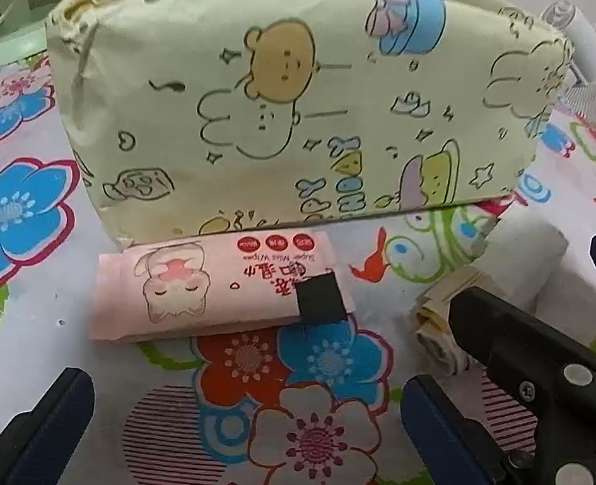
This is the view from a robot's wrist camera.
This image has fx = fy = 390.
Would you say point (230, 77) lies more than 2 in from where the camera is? yes
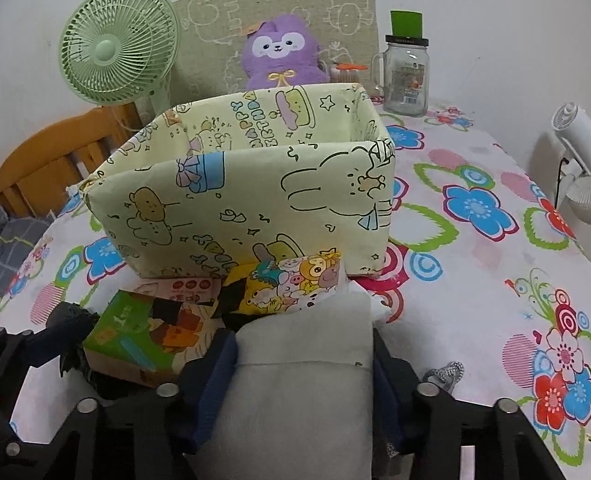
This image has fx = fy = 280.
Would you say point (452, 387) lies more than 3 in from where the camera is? yes
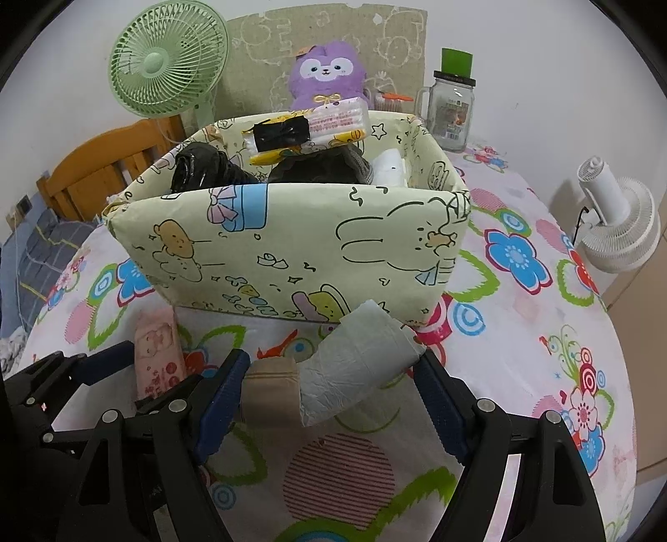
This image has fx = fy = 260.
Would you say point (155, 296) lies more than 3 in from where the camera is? yes
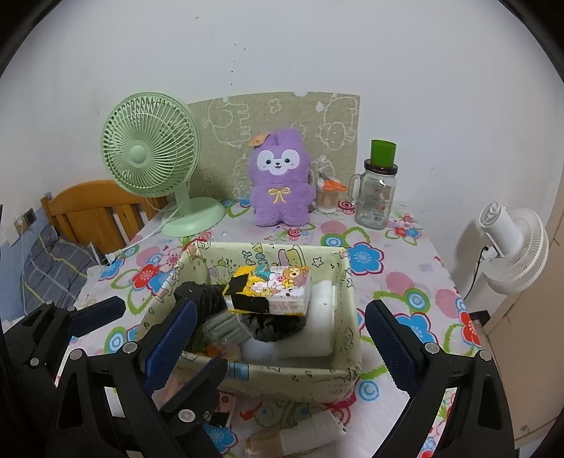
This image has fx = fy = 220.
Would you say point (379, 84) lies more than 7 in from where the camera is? yes
